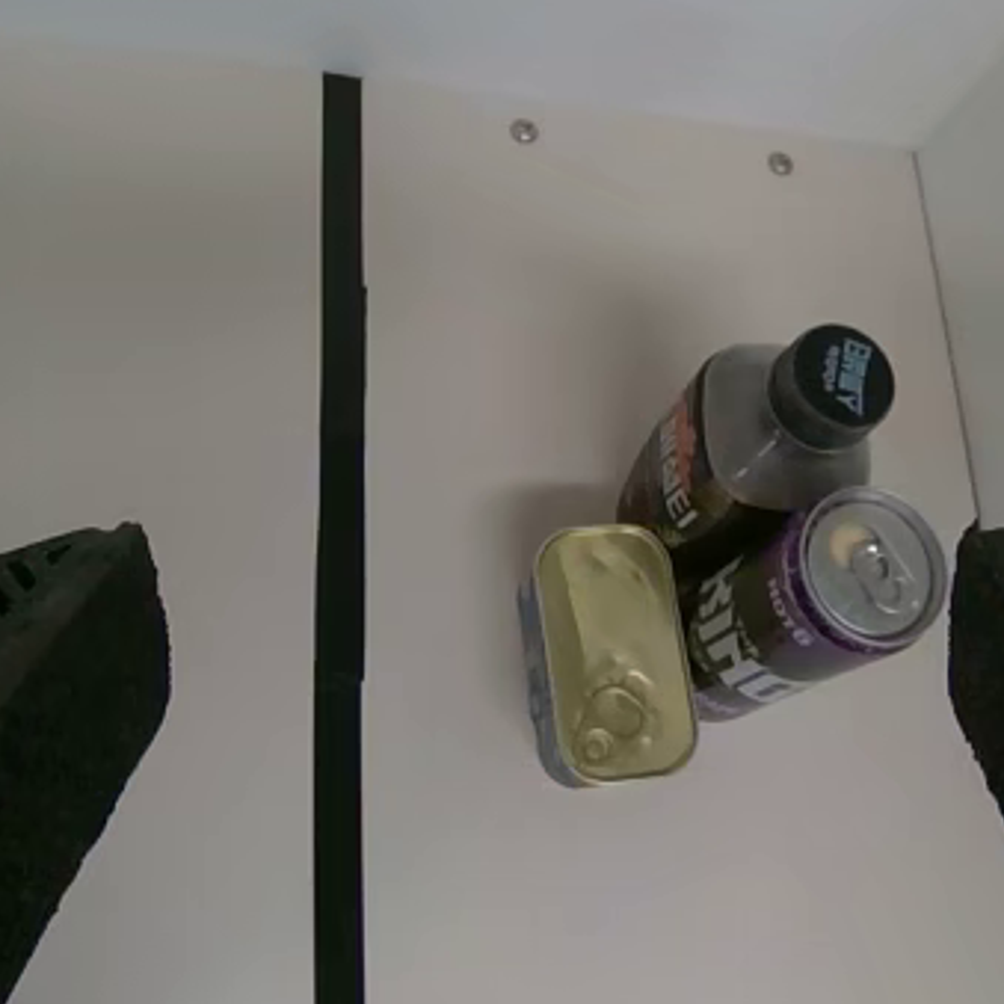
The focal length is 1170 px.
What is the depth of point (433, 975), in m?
0.437
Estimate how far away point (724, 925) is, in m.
0.477
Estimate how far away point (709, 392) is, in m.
0.420
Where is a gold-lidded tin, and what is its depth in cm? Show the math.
Position in the image: (602, 653)
Edge pixels: (592, 528), (620, 779)
Apparent size = √((620 - 592)² + (779 - 528)²) = 253 px
True size ≈ 9.7 cm
Depth = focal length · true size / apparent size = 1170 · 9.7 / 253 = 44.9 cm
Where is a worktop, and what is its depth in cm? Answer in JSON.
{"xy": [670, 958], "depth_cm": 46.5}
